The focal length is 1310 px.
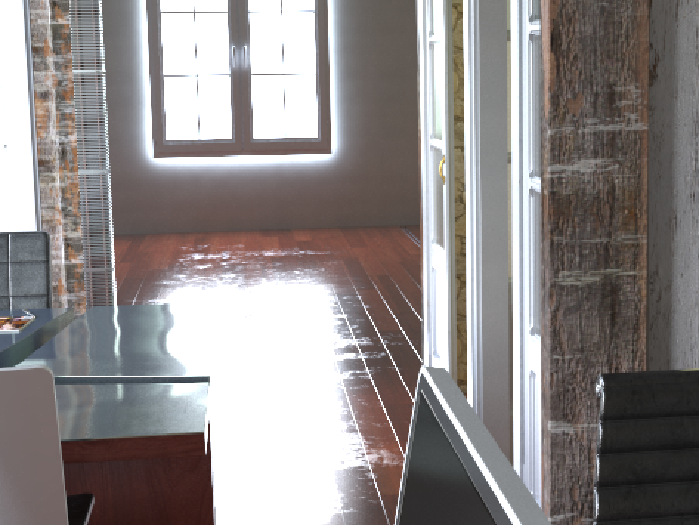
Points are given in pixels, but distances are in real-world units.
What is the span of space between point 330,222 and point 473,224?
754 cm

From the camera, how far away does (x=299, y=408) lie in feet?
19.1

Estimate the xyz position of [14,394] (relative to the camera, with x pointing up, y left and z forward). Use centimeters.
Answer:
(-26, 67, 268)

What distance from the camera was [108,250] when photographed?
5405mm

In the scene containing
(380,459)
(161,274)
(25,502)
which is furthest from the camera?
(161,274)

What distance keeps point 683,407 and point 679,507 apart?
157mm

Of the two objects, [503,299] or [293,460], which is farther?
[293,460]

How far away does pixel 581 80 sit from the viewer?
222 cm

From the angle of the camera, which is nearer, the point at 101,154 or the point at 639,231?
the point at 639,231

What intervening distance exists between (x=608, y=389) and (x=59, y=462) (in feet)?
4.14

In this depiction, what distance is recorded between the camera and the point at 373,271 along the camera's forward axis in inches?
375

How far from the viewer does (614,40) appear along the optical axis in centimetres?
222

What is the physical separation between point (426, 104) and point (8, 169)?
68.6 inches

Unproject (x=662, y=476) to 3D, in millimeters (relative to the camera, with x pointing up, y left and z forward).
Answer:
(-335, -489, 2015)

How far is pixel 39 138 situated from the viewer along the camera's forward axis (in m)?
5.32

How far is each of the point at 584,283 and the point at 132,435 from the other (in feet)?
4.19

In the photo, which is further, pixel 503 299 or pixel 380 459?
pixel 380 459

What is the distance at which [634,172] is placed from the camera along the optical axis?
2254 millimetres

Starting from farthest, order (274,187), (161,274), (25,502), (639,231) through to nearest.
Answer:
1. (274,187)
2. (161,274)
3. (25,502)
4. (639,231)

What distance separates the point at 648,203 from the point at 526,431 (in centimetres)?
162

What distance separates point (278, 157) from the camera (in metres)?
12.0

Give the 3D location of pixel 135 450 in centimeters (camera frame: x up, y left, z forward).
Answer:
(-44, 49, 309)

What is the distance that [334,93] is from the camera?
1192 cm
